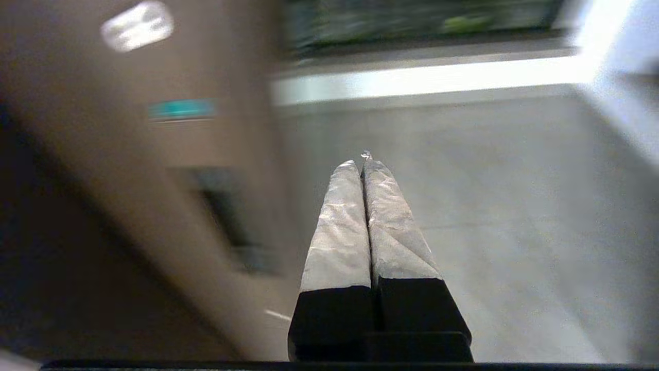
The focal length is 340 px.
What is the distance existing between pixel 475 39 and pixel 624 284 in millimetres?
1322

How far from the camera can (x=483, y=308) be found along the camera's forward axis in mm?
1178

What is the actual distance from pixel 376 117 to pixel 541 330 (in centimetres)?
123.0

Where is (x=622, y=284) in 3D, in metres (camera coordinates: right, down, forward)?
(1.064, 0.344, 1.201)

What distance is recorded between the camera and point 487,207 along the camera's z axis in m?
1.450

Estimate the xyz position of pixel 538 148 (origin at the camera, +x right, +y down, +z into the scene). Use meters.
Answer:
(1.041, -0.203, 1.651)

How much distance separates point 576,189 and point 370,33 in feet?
4.095

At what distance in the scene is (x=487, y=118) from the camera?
5.953 ft

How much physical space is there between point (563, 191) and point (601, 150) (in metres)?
0.367

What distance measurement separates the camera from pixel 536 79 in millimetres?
1864

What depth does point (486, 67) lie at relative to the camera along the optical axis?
179.3cm

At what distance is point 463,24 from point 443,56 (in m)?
0.220

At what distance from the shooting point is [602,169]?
5.044ft

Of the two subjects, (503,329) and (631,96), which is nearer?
(503,329)

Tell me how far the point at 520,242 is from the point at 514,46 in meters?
1.084

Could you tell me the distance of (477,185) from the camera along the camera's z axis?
153.2cm

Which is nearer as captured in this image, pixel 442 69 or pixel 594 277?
pixel 594 277

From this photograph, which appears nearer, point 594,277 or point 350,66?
point 594,277

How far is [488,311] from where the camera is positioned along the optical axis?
117.2cm

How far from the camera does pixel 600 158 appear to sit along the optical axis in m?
1.578

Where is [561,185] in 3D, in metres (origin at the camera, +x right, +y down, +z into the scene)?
(1.051, -0.019, 1.502)
